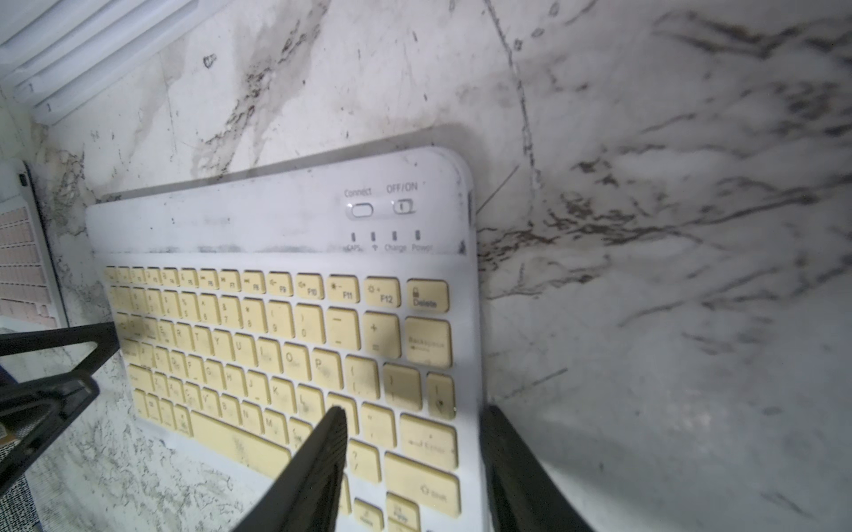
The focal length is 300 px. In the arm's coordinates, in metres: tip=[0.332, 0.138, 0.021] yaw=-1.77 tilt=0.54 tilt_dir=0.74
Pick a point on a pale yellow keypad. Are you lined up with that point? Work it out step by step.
Pale yellow keypad: at (380, 287)
Where the gripper would land: (422, 419)
Error right in the image ≈ -0.015 m
Error up in the image ≈ 0.041 m
Image right, in the arm's axes = (cos(yaw), sin(yaw)) = (cos(-1.77), sin(-1.77)) = (-0.198, -0.980)
Image up, in the arm's axes = (-sin(yaw), cos(yaw)) = (0.980, -0.198)
Move = error right × image right + error up × image up = -0.015 × (-0.198, -0.980) + 0.041 × (0.980, -0.198) = (0.043, 0.007) m
New position = tip + move = (0.332, 0.138) + (0.043, 0.007) = (0.375, 0.145) m
Distance to move = √(0.043² + 0.007²) = 0.044 m
Lined up (within 0.02 m)? 0.044 ≥ 0.02, so no
